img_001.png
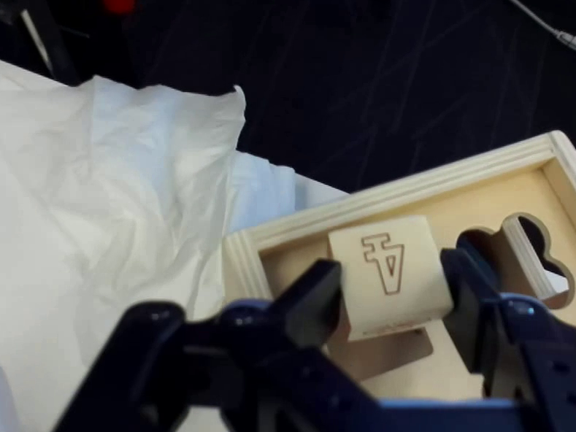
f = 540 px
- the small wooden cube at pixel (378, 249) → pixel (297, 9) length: 55.4 inches
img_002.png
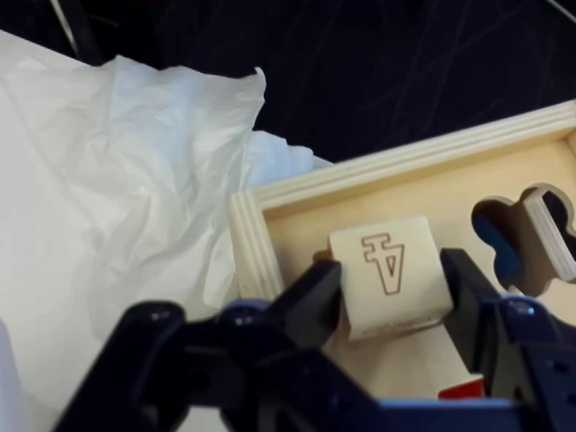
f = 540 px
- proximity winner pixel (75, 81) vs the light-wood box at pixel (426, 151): the light-wood box at pixel (426, 151)
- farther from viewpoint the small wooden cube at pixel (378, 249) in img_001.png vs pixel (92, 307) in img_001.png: pixel (92, 307) in img_001.png
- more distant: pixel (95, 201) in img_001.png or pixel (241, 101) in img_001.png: pixel (241, 101) in img_001.png
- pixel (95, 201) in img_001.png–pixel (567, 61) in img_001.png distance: 59.8 inches
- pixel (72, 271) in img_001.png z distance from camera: 12.6 inches
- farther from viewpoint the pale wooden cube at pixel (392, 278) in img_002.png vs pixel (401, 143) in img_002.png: pixel (401, 143) in img_002.png
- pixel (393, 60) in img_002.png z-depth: 55.2 inches
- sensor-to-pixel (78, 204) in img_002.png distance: 12.9 inches
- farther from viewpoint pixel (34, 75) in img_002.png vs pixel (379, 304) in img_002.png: pixel (34, 75) in img_002.png
